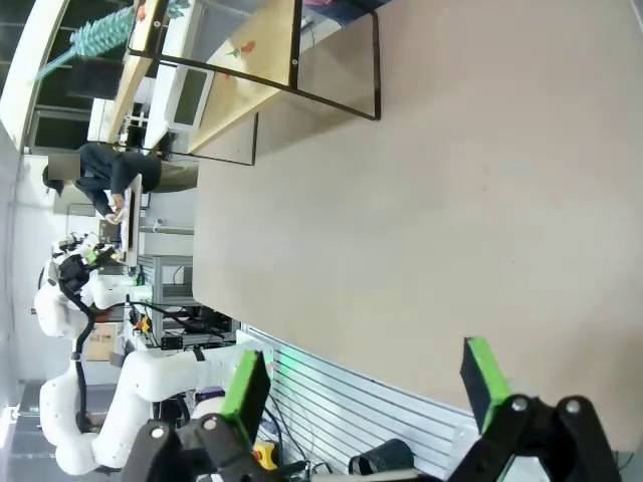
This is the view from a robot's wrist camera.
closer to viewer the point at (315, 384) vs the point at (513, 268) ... The point at (513, 268).
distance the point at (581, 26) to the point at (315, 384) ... 84.2 cm.
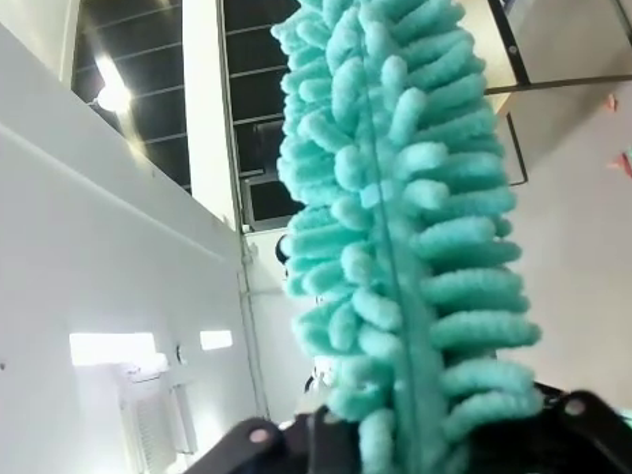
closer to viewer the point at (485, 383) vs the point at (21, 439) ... The point at (485, 383).
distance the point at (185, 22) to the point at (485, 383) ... 650.7 cm.
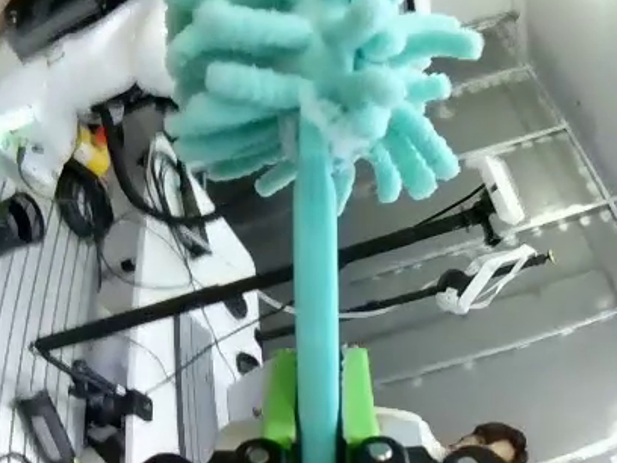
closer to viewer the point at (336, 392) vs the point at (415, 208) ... The point at (336, 392).
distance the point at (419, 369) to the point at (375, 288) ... 57.1 cm.
